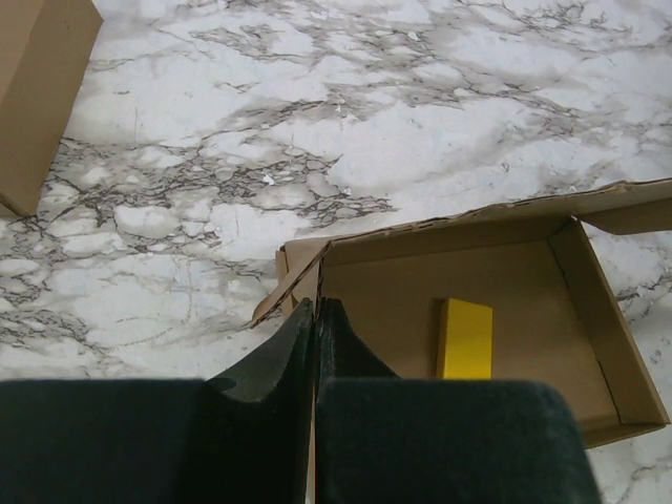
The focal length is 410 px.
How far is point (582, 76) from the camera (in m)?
0.384
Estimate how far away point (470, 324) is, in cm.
24.7
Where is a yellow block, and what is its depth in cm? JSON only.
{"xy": [465, 340], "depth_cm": 24.3}
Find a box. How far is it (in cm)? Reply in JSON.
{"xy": [47, 36], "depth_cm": 25.7}
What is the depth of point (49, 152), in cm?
26.2
